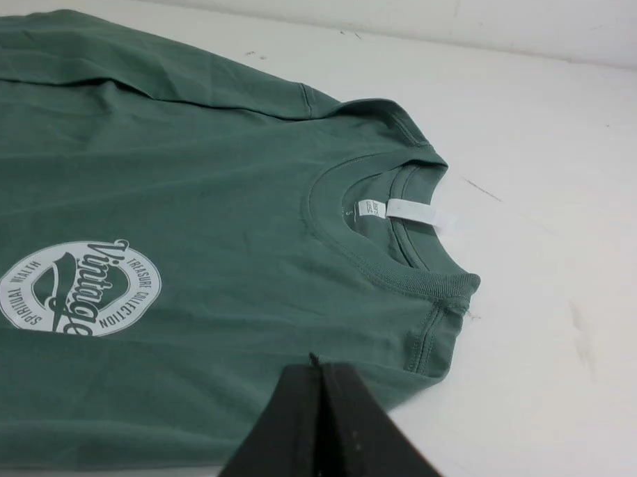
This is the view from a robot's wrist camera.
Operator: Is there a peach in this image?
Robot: Nope.
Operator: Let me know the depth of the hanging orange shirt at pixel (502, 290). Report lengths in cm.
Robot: Can't see any hanging orange shirt.
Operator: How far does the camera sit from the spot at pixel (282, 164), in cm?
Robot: 46.1
